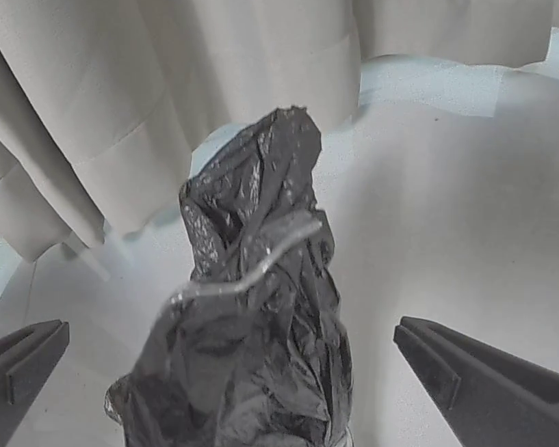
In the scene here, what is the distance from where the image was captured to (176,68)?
27.4cm

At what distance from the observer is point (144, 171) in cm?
25.3

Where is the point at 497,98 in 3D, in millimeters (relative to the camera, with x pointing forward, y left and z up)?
(370, -261, 135)

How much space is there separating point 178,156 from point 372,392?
0.756 ft

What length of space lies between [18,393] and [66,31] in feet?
0.63

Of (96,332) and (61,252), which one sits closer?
(96,332)

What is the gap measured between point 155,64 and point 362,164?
0.21 metres

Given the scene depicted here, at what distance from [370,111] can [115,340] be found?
1.150 ft

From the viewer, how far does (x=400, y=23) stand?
0.32 metres

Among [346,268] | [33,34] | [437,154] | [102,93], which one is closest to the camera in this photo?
[33,34]

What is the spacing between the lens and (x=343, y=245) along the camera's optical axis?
0.29m

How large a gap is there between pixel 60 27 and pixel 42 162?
0.306 ft

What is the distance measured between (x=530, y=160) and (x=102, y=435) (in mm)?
422

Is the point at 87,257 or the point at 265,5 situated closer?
the point at 265,5

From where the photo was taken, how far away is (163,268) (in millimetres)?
299

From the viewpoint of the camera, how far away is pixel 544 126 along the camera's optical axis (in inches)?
13.03

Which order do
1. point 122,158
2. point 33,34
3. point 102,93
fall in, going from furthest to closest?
1. point 122,158
2. point 102,93
3. point 33,34

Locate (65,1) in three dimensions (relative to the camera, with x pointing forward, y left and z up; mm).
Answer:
(154, 123, 125)

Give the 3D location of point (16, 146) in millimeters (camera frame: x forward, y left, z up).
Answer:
(188, 170, 44)

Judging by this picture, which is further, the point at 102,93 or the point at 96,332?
the point at 96,332

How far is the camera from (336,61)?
26.6 centimetres

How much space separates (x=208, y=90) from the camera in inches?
11.96

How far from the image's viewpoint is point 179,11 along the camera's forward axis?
0.24m
